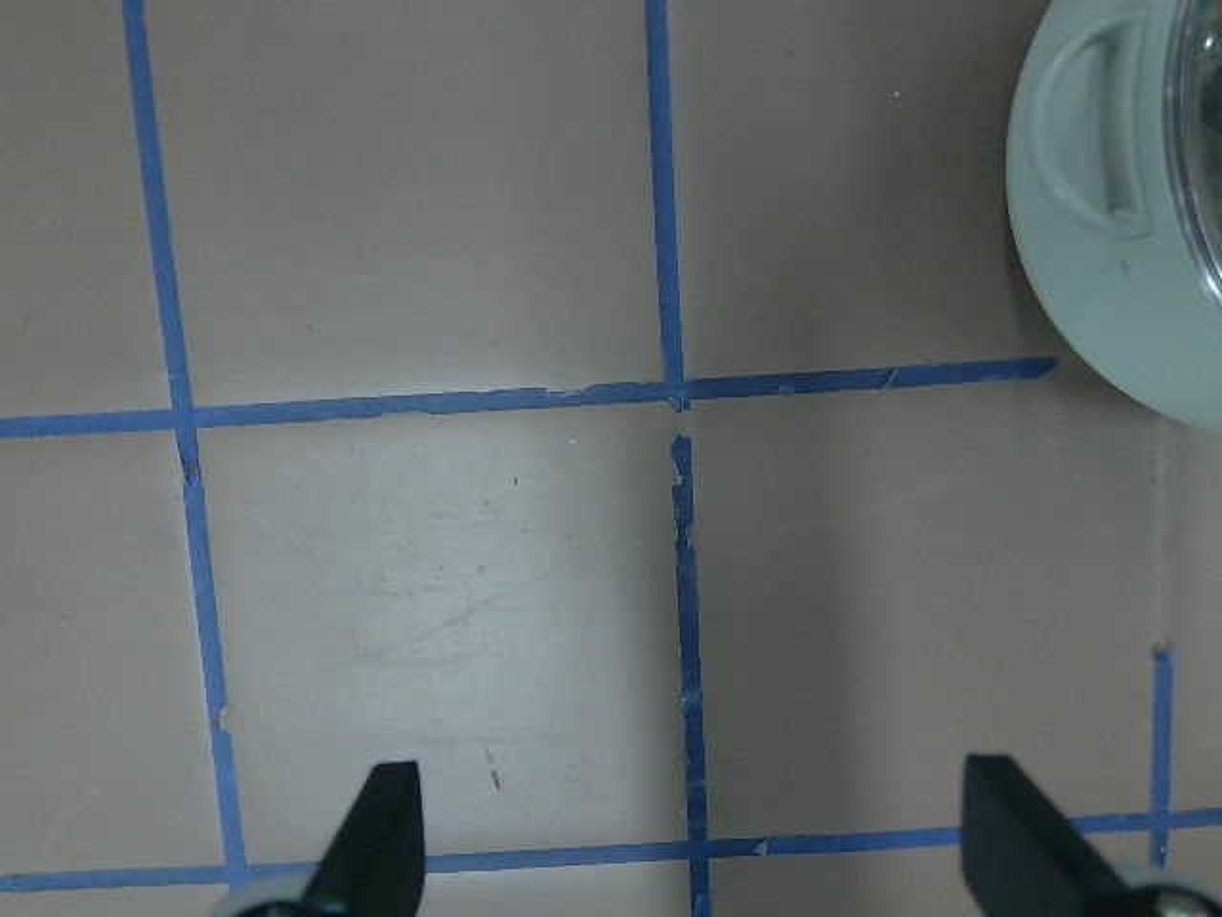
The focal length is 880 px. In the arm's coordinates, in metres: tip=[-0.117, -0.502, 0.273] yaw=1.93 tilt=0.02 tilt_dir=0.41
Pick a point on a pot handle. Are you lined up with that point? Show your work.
Pot handle: at (1083, 106)
Where the gripper would land: (641, 508)
Gap right in the image ≈ 0.170 m
Gap up in the image ≈ 0.168 m
Image right, in the arm's axes = (cos(yaw), sin(yaw)) = (cos(1.93), sin(1.93)) = (-0.352, 0.936)
Image up, in the arm's axes = (-sin(yaw), cos(yaw)) = (-0.936, -0.352)
Move = gap right * image right + gap up * image up = 0.170 * (-0.352, 0.936) + 0.168 * (-0.936, -0.352) = (-0.217, 0.100) m
Goal = tip + move = (-0.117, -0.502) + (-0.217, 0.100) = (-0.334, -0.402) m
Length of the move = sqrt((-0.217)^2 + 0.100^2) = 0.239 m
Lined up (within 0.02 m)? 0.239 >= 0.02, so no
